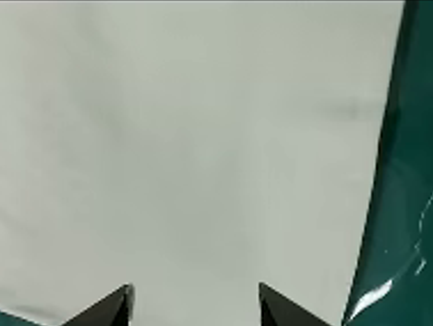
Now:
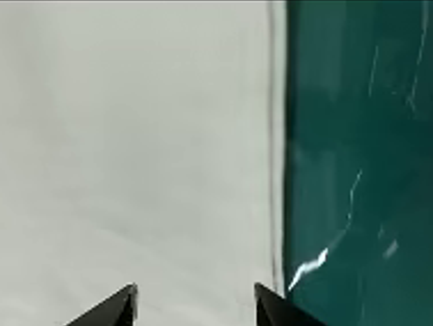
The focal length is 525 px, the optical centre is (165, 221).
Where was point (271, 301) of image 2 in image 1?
on the gripper
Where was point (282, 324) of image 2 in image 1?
on the gripper
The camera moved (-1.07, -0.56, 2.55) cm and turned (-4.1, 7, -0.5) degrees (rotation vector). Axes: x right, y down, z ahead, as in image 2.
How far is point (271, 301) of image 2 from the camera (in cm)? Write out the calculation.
Same point in image 1: it moves with the camera, so can't triangulate
Estimated depth ≈ 16.0 cm
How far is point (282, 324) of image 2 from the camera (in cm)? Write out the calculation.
Same point in image 1: it moves with the camera, so can't triangulate
Estimated depth ≈ 14.3 cm
